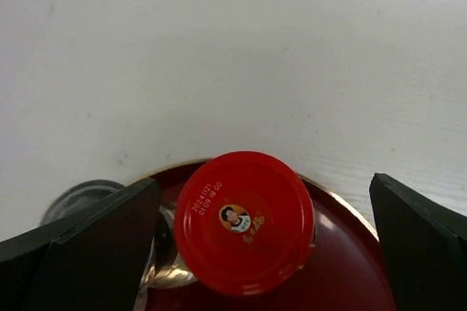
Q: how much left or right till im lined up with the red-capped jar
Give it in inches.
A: left: 0.4
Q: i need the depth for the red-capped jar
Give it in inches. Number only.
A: 6.8
